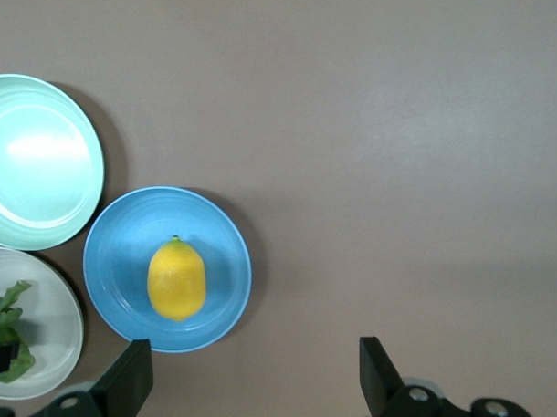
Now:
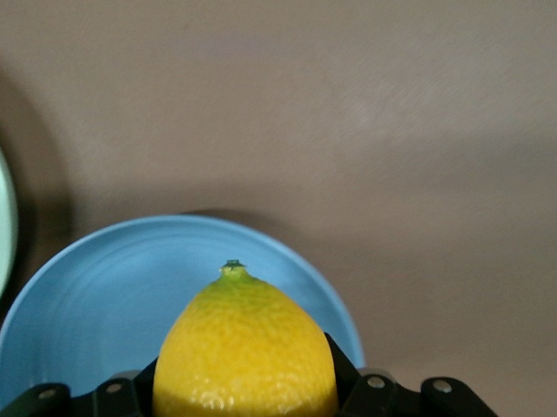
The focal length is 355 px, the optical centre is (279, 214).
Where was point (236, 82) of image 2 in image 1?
[209, 129]
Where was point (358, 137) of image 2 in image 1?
[265, 161]
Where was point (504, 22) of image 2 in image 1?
[343, 112]
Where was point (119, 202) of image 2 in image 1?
[149, 179]
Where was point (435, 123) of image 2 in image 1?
[305, 158]
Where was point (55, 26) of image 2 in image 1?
[131, 95]
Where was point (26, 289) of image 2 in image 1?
[104, 211]
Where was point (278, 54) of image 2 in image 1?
[230, 117]
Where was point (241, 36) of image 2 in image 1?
[214, 108]
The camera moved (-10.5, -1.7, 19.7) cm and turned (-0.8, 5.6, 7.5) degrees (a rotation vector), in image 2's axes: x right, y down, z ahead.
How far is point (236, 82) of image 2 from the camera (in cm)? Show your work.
Match in image 1: (209, 129)
Lens distortion: small
Without the rotation = (209, 129) rotated by (0.8, -5.6, -7.5) degrees = (161, 134)
Shift in x = 161 - 236 = -75 px
Pixels from centre = 161 - 279 = -118 px
Depth = (focal length × move right - pixels from centre × move ahead) / shift = (355 × (-10.5) - (-118) × 19.7) / (-75) = (-3727.5 - (-2324.6)) / (-75) = -1402.9 / (-75) = 18.7 cm
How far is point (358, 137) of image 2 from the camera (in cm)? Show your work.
Match in image 1: (265, 161)
Lens distortion: small
Without the rotation = (265, 161) rotated by (0.8, -5.6, -7.5) degrees = (223, 160)
Shift in x = 223 - 358 = -135 px
Pixels from centre = 223 - 279 = -56 px
Depth = (focal length × move right - pixels from centre × move ahead) / shift = (355 × (-10.5) - (-56) × 19.7) / (-135) = (-3727.5 - (-1103.2)) / (-135) = -2624.3 / (-135) = 19.4 cm
